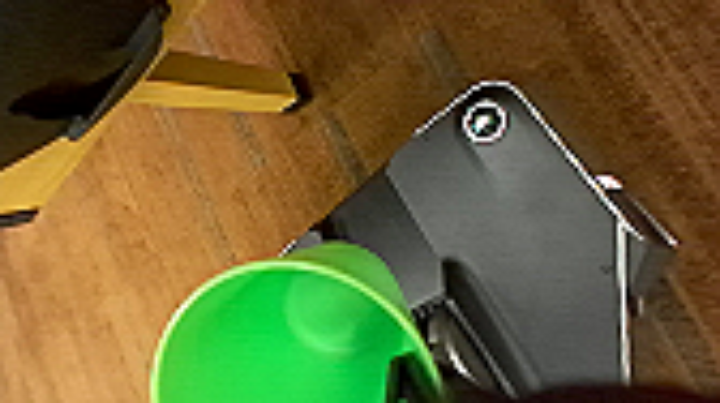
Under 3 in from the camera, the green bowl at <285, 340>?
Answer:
No.
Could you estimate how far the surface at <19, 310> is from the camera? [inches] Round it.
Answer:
About 77 in.
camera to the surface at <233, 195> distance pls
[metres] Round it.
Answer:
About 1.25 m.
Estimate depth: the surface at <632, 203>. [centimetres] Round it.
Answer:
About 46 cm.
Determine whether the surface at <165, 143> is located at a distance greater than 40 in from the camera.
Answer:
Yes.
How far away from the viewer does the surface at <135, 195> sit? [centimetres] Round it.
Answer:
About 151 cm.
